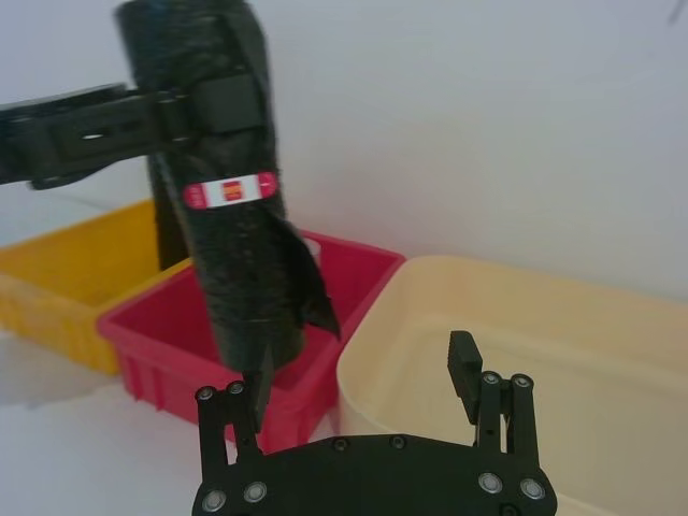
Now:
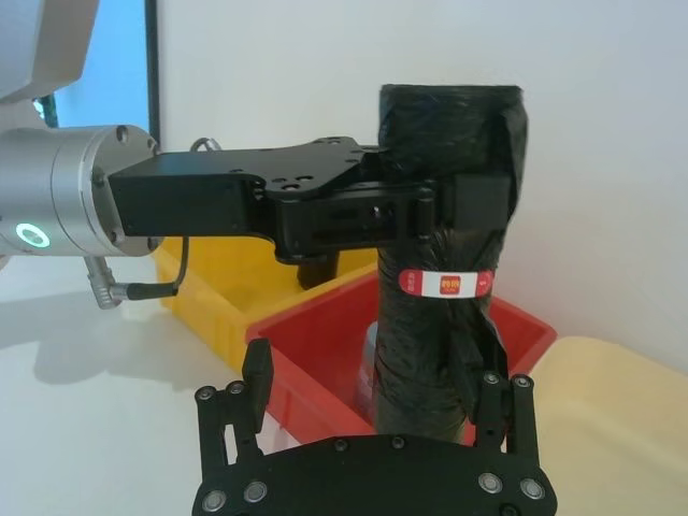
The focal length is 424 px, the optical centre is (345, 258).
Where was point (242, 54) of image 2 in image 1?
[46, 50]
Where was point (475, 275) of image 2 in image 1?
[255, 178]
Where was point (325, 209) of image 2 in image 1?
[70, 132]
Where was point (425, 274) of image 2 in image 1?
[205, 186]
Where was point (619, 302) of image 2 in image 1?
[452, 220]
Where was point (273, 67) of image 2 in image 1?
[86, 59]
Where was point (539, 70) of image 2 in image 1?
[340, 25]
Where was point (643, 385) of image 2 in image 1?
[480, 283]
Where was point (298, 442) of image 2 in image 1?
[179, 417]
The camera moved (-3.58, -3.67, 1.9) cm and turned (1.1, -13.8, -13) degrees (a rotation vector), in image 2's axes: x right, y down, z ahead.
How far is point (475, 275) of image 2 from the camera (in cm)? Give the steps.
Match in image 1: (255, 178)
Lens distortion: small
Without the rotation = (255, 178) rotated by (-1.1, 13.8, 13) degrees = (377, 181)
Shift in x = 377 − 475 = -98 px
Pixels from centre = 377 − 345 = 32 px
Depth = (focal length × move right − pixels from centre × move ahead) / shift = (424 × (-3.58) − 32 × 1.9) / (-98) = (-1517.92 − 60.8) / (-98) = -1578.72 / (-98) = 16.1 cm
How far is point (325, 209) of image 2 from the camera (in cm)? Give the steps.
Match in image 1: (70, 132)
Lens distortion: small
Without the rotation = (70, 132) rotated by (-1.1, 13.8, 13) degrees = (227, 112)
Shift in x = 227 − 325 = -98 px
Pixels from centre = 227 − 345 = -118 px
Depth = (focal length × move right − pixels from centre × move ahead) / shift = (424 × (-3.58) − (-118) × 1.9) / (-98) = (-1517.92 − (-224.2)) / (-98) = -1293.72 / (-98) = 13.2 cm
